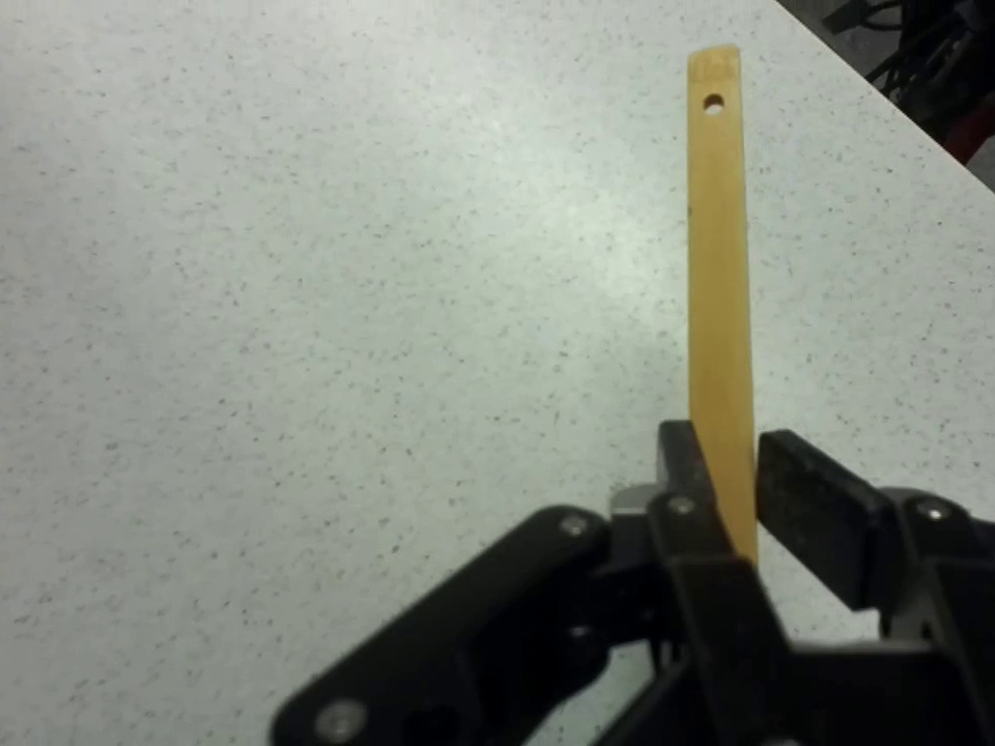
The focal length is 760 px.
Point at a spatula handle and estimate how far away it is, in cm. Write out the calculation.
Location: (719, 239)
Opposite edges: (687, 308), (748, 305)
Span in pixels = sqrt((748 - 687)**2 + (308 - 305)**2) = 61 px
True span ~ 1.3 cm
Distance from the camera = focal length * true span / span in pixels = 760 * 1.3 / 61 = 16.2 cm
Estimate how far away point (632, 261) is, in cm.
27.4
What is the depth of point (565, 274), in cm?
27.3
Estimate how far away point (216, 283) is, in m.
0.273
